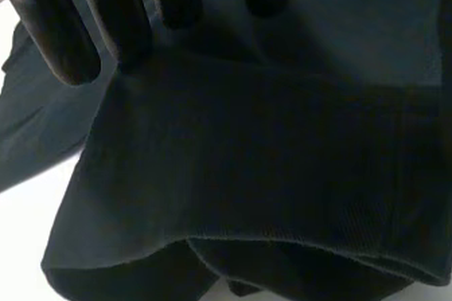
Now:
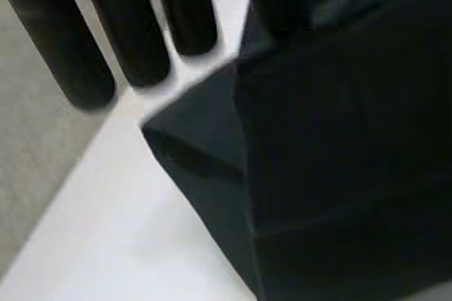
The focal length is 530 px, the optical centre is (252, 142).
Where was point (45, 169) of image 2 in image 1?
out of view
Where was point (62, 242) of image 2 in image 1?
out of view
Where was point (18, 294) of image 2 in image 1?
out of view
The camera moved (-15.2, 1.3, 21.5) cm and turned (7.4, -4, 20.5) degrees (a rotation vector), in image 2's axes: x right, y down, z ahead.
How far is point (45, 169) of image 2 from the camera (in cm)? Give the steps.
In image 1: out of view, so can't triangulate
Depth by eye ≈ 53.9 cm
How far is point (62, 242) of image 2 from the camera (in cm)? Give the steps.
In image 1: out of view, so can't triangulate
Depth by eye ≈ 48.4 cm
